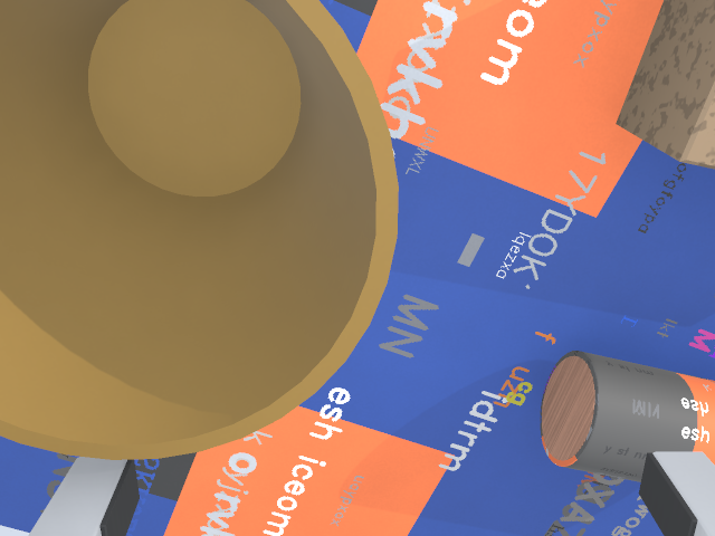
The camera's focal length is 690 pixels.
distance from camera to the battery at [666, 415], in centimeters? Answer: It's roughly 18.6cm from the lens.
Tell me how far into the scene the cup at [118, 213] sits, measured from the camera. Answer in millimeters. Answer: The cup at [118, 213] sits about 161mm away.
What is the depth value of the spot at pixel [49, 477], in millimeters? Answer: About 221mm from the camera.
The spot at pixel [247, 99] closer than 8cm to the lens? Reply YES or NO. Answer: NO
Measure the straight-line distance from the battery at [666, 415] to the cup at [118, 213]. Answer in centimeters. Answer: That's roughly 15.0cm.
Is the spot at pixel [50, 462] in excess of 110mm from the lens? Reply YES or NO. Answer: YES
